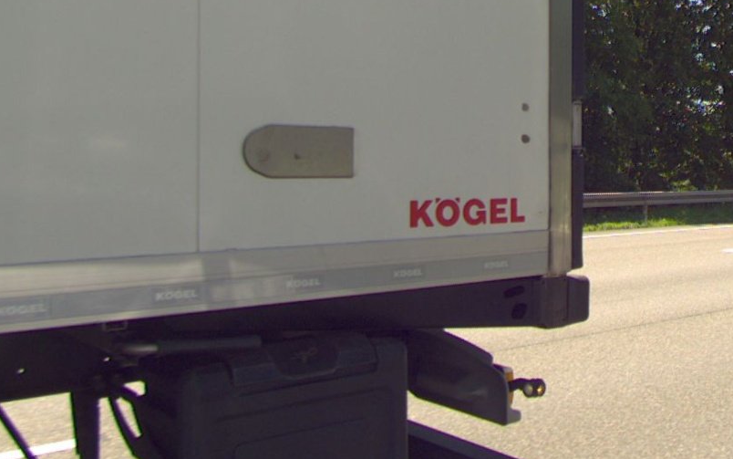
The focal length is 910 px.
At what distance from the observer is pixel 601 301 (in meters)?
9.36

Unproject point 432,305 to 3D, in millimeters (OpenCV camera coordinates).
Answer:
(708, 741, 9355)

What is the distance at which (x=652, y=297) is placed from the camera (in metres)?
9.61

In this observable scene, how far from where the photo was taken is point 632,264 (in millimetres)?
12411

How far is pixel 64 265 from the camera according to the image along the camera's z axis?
1934 millimetres

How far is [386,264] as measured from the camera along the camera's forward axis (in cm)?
1285

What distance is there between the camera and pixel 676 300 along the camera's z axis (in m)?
9.22

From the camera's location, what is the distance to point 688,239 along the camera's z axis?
1619 cm

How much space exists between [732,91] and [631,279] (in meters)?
24.2

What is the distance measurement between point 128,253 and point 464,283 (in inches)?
354

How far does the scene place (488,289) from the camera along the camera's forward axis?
1035cm

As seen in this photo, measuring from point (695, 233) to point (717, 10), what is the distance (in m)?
16.9

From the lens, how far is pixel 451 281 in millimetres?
11045

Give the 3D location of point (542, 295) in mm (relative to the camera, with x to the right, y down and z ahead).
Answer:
(1961, 695, 9887)

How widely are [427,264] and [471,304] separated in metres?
3.54

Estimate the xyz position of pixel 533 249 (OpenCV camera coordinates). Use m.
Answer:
(2.78, 0.33, 14.72)

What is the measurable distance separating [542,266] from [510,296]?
8.90 feet
